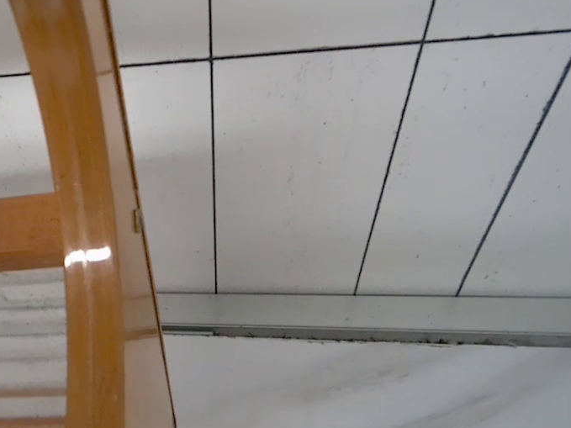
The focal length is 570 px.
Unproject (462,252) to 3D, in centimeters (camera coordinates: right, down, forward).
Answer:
(8.1, 2.0, 33.0)

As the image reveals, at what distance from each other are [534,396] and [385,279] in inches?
3.20

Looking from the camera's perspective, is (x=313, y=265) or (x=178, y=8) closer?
(x=178, y=8)

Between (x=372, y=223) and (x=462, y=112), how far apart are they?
66 mm

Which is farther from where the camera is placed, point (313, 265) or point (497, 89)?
point (313, 265)

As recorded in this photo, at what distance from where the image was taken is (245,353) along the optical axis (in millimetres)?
302

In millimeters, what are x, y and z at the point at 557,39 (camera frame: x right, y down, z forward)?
(91, -58, 253)

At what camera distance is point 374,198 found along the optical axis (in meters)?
0.300

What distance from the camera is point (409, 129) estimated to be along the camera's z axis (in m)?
0.274

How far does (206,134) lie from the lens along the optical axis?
263 mm

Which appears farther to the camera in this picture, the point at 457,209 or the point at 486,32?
the point at 457,209

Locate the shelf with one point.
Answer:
[83,315]

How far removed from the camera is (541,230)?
32.2cm

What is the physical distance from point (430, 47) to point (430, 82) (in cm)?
1.5

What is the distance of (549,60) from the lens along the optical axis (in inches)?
10.19

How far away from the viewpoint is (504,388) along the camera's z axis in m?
0.303

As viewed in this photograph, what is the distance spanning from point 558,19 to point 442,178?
0.072m

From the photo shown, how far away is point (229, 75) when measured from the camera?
24.4cm
